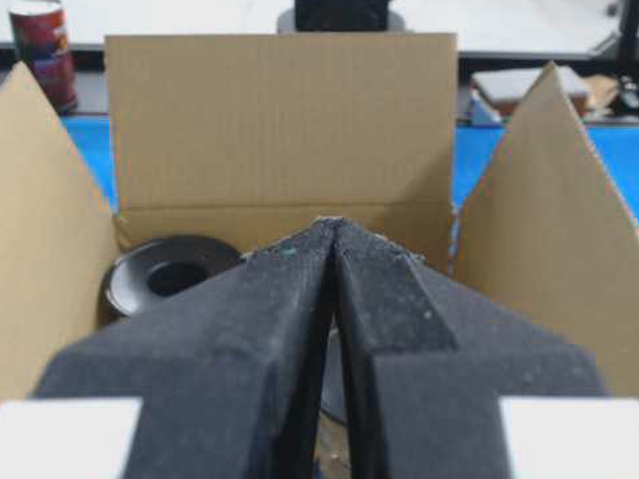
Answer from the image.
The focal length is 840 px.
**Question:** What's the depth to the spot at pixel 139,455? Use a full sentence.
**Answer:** The camera is separated from the spot at pixel 139,455 by 2.6 inches.

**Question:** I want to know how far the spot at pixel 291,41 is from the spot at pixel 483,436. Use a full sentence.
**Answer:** Going straight from the spot at pixel 291,41 to the spot at pixel 483,436 covers 16.0 inches.

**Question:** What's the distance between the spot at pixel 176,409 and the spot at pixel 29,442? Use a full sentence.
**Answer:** The straight-line distance between the spot at pixel 176,409 and the spot at pixel 29,442 is 0.5 inches.

